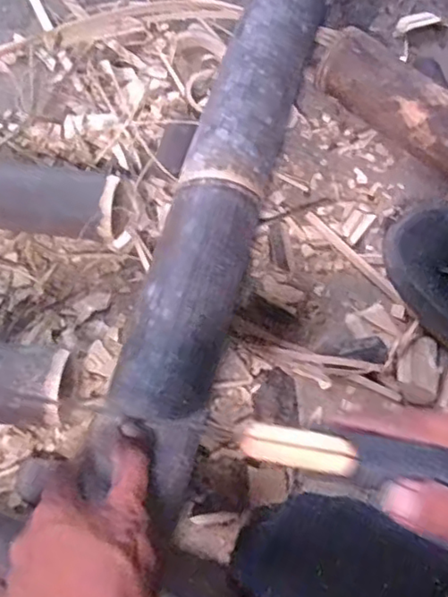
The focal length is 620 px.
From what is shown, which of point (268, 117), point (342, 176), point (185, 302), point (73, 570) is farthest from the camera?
point (342, 176)

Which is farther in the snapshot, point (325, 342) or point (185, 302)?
point (325, 342)

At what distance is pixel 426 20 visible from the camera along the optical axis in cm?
68.7

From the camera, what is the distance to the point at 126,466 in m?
0.430

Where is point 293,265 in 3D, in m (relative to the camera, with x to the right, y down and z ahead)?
(0.069, -0.033, 0.605)

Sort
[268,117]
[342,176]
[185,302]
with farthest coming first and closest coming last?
[342,176], [268,117], [185,302]

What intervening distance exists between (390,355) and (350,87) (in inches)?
10.39

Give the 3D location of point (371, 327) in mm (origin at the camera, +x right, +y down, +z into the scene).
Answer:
(137, 26, 573)

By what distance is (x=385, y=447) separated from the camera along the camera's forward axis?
332 mm

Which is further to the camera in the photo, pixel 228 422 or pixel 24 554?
pixel 228 422

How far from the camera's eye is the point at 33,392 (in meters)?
0.497

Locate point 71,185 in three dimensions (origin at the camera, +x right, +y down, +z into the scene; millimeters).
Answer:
(-137, -103, 574)

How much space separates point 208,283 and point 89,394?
15.5cm

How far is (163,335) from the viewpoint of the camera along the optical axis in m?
0.481

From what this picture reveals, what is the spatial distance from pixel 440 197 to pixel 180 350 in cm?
32.4

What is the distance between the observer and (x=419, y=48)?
683 mm

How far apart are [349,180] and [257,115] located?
0.138 m

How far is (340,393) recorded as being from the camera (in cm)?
56.4

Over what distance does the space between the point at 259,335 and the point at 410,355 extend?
5.47 inches

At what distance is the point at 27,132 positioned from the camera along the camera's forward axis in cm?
65.2

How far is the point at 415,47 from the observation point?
0.683 metres

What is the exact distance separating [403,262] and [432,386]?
0.372 feet
